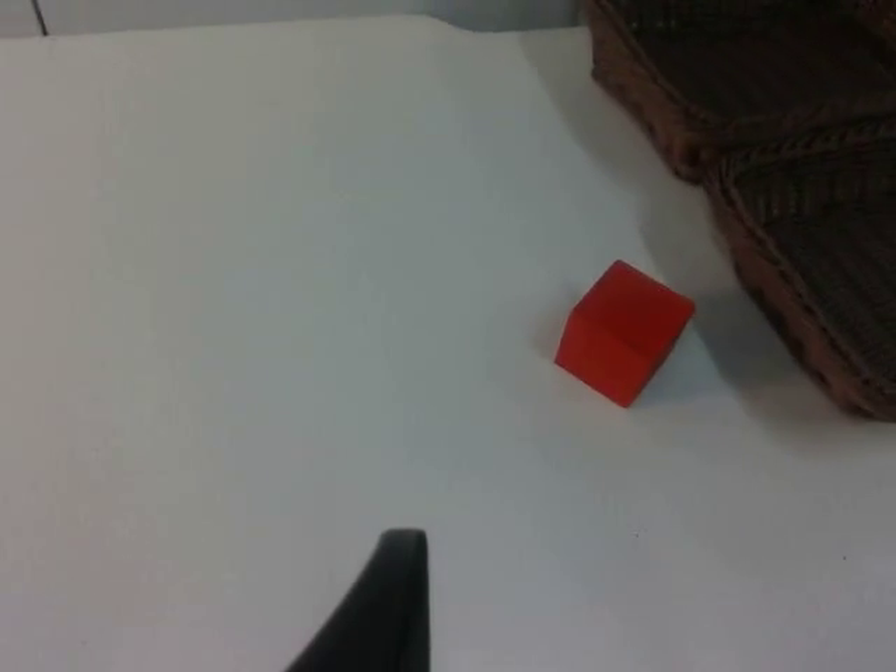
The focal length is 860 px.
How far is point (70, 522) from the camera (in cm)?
41.2
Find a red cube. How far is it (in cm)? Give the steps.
Location: (623, 329)
Edges: (588, 384), (652, 280)
Size in pixels = √((652 − 588)² + (384 − 280)²) = 122 px
Physical size ≈ 6.6 cm
Depth = focal length × physical size ÷ size in pixels = 860 × 6.6 ÷ 122 = 46.5 cm
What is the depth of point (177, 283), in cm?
50.0
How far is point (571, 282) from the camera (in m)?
0.525
